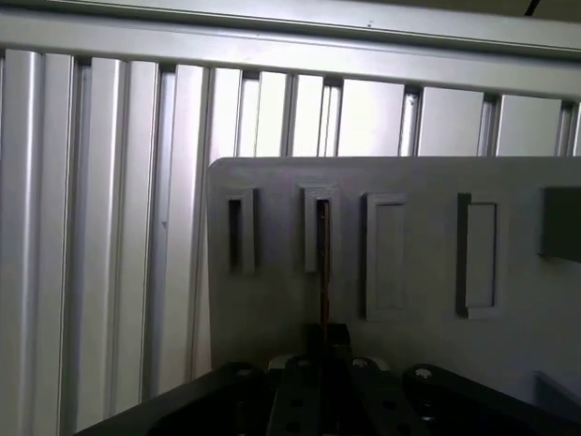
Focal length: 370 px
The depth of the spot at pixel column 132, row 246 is 179 mm.
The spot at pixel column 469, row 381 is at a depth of 108 mm.
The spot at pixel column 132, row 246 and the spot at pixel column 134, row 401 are 78 mm apart.
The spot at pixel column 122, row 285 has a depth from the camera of 180 mm.
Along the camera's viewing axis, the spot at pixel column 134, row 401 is 183 mm out.
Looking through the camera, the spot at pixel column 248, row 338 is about 173 mm away.
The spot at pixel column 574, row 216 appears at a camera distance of 155 mm.
